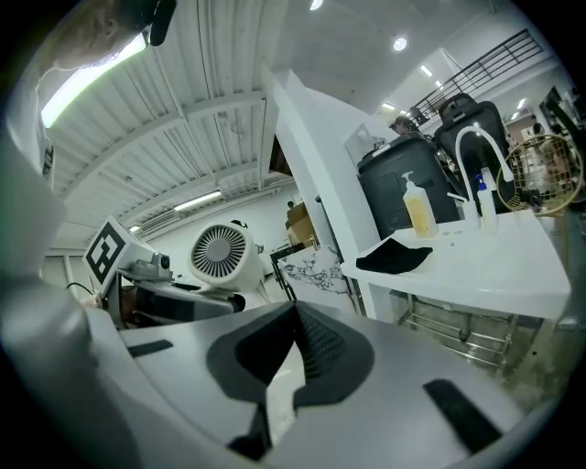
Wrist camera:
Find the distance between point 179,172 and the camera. 214 centimetres
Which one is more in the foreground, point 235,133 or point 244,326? point 244,326
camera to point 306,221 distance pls 208 centimetres
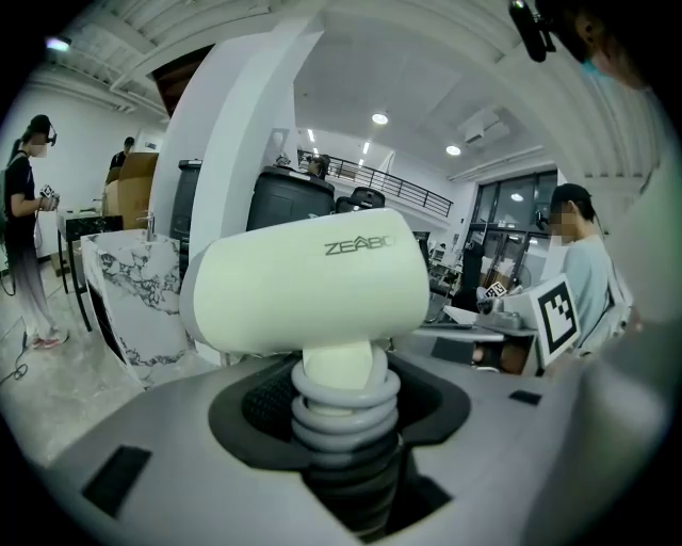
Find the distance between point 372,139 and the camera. 474 centimetres
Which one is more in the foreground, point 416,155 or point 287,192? point 287,192
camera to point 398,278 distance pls 8 centimetres
